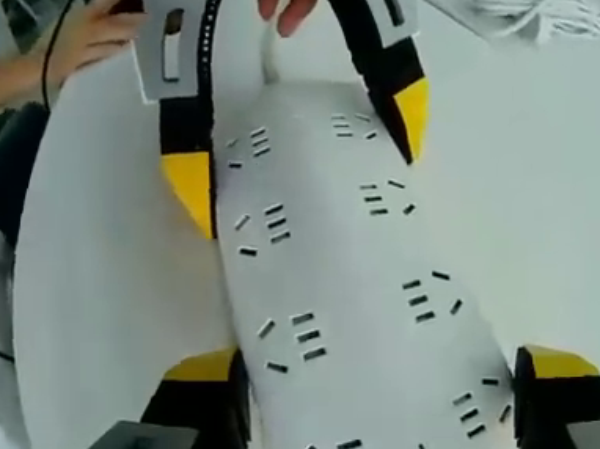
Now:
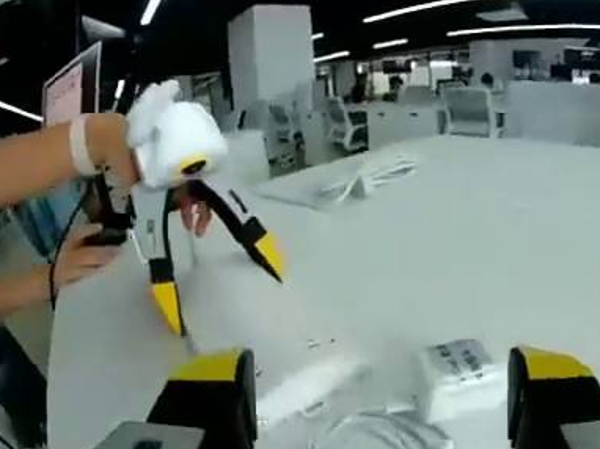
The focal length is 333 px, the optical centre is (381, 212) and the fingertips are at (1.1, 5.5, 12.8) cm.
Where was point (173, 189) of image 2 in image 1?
out of view
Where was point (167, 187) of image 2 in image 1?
out of view
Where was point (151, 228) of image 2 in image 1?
[176, 27]
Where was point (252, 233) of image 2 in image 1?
[397, 74]
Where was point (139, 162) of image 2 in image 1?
out of view
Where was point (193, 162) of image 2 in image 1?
out of view
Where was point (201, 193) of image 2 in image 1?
out of view
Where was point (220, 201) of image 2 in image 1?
out of view
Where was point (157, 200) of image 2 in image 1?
out of view
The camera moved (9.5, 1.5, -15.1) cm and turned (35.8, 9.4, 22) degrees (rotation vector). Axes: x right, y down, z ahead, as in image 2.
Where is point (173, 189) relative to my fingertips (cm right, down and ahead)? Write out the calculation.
In image 1: out of view, so can't triangulate
Depth ≈ 24.3 cm
Right of the camera ≈ -17.7 cm
Down from the camera ≈ -2.0 cm
From the fingertips = (right, down, depth) - fingertips = (-17.7, -2.0, 24.3) - (1.1, 5.5, 12.8) = (-18.8, -7.5, 11.5) cm
Between the fingers? no
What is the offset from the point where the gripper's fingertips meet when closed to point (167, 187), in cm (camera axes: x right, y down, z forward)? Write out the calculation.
In image 1: out of view, so can't triangulate
Depth ≈ 22.9 cm
Right of the camera ≈ -17.4 cm
Down from the camera ≈ -2.0 cm
From the fingertips = (right, down, depth) - fingertips = (-17.4, -2.0, 22.9) - (1.1, 5.5, 12.8) = (-18.5, -7.5, 10.1) cm
Between the fingers? no
